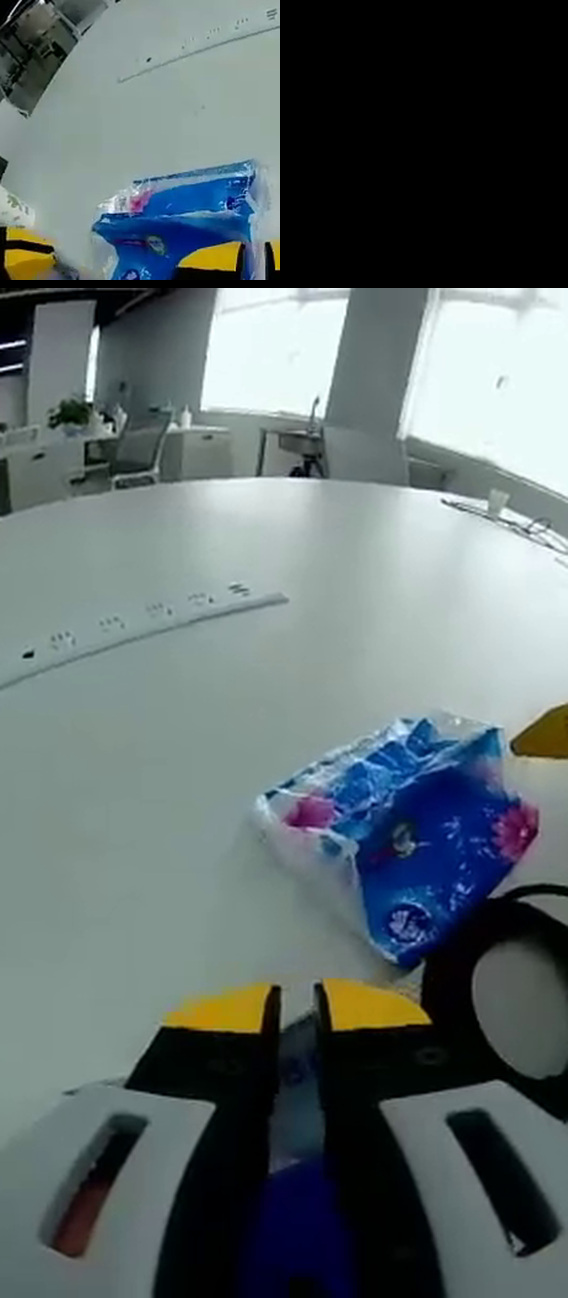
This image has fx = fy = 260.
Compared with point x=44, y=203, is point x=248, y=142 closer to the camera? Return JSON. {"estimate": true}
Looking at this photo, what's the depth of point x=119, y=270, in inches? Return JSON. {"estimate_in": 8.0}
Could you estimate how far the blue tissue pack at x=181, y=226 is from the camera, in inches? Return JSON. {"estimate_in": 6.5}
